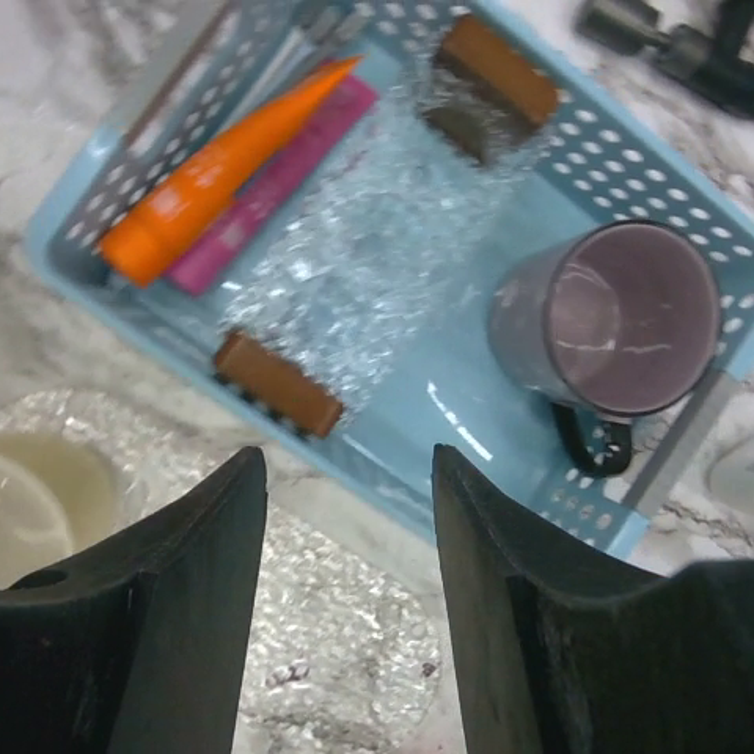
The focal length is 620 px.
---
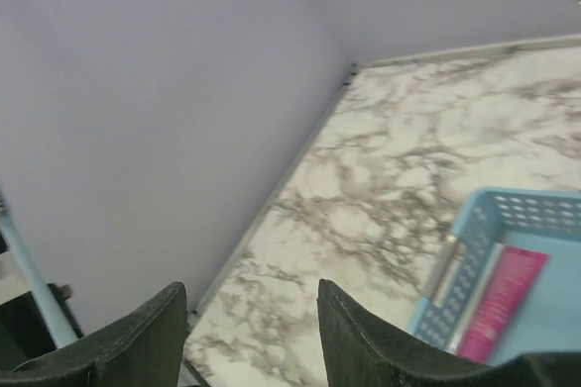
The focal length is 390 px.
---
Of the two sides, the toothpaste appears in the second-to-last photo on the left.
